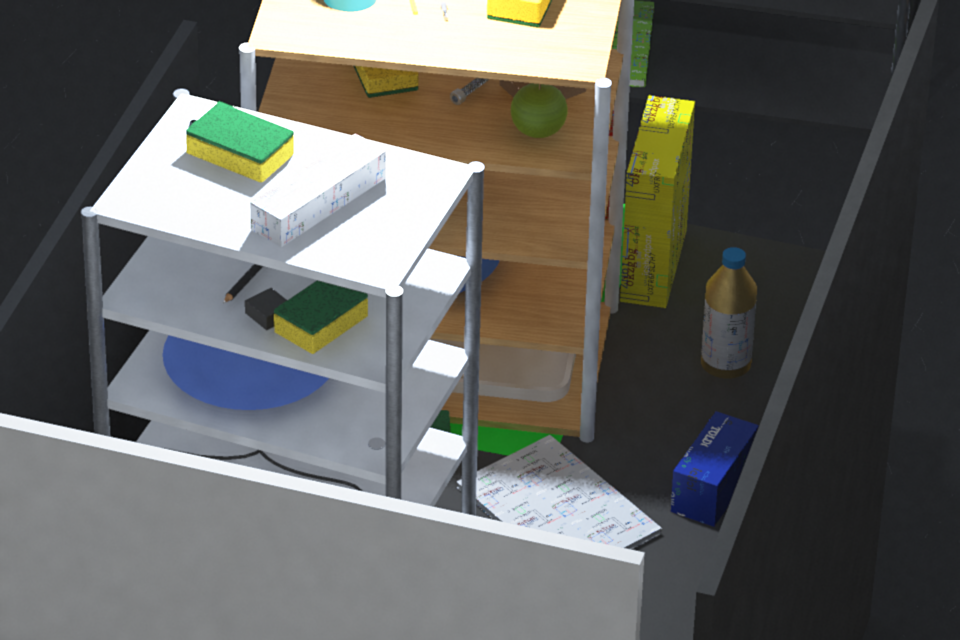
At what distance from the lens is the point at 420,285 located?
4578mm

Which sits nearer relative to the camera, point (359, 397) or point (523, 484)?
point (359, 397)

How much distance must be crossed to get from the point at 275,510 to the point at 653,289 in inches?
43.05

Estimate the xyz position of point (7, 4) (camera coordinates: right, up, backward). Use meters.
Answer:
(-0.851, 0.568, -6.960)

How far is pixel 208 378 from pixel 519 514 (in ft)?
1.589

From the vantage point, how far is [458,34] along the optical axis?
4748 mm

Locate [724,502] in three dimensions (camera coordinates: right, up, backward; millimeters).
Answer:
(311, -232, -4911)

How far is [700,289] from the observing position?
5.278m

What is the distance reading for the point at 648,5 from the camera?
695.0 cm

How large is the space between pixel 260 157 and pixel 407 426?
0.375 meters

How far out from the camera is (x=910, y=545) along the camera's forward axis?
19.295 feet

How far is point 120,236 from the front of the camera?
530.3cm

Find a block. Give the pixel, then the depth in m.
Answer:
(264,307), 4.507 m

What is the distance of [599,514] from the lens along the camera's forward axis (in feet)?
16.077

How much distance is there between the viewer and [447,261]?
461.4cm

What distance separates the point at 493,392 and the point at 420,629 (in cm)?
80.2

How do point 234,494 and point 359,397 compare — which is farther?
point 359,397

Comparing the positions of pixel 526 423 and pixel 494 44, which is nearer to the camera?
pixel 494 44

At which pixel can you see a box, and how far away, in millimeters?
(657, 201), 5134 millimeters
